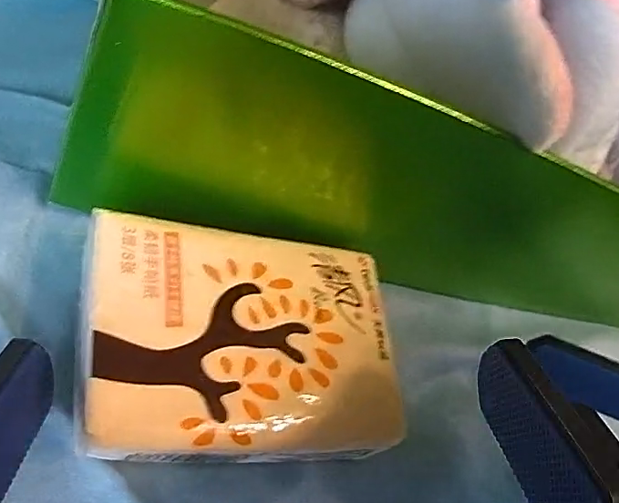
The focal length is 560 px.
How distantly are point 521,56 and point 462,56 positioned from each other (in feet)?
0.055

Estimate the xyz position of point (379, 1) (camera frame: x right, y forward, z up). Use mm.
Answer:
(21, 146, 70)

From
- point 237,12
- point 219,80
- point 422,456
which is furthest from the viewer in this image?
point 237,12

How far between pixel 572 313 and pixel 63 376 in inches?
7.52

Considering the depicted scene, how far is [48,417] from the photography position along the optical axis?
0.111 m

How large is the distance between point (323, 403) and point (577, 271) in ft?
0.357

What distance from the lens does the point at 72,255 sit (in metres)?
0.131

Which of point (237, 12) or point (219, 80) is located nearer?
point (219, 80)

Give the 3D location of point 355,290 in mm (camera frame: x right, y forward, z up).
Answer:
(11, 138, -10)

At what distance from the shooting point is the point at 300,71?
96 millimetres

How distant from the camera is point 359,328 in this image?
13.4 cm

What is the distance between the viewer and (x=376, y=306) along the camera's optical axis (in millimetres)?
139

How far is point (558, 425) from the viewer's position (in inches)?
3.39

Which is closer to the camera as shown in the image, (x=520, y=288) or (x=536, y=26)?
(x=536, y=26)

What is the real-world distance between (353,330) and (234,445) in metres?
0.040

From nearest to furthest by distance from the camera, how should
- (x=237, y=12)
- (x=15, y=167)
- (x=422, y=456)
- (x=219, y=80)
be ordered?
(x=219, y=80) < (x=15, y=167) < (x=422, y=456) < (x=237, y=12)

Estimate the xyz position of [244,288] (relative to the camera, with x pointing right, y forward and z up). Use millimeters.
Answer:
(-14, 124, -8)

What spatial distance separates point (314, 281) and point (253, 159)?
33 mm

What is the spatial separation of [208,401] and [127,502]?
0.032 metres

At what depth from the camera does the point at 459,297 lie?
189mm

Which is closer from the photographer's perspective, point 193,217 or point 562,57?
point 562,57

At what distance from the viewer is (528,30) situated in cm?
10.9

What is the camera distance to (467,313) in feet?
0.622
